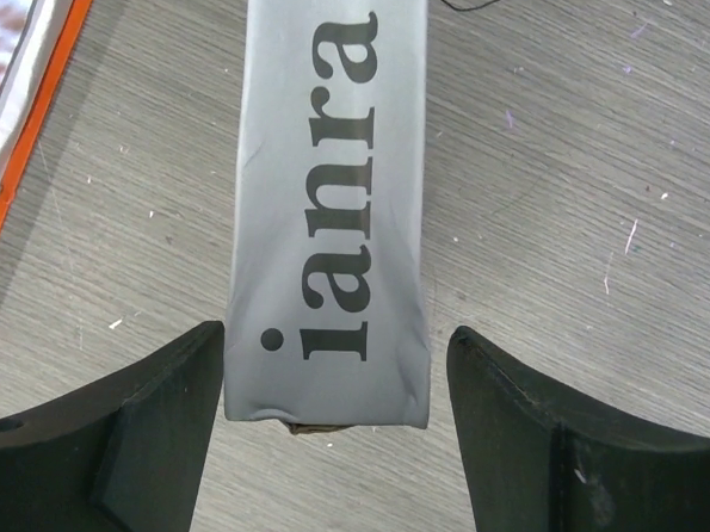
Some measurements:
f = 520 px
point <631, 149> depth from viewpoint (centimetres) = 25
camera-to-point <643, 44> distance (centimetres) = 25
viewer distance to point <535, 25> (centimetres) = 25
camera range to point <574, 507> (centimetres) = 7
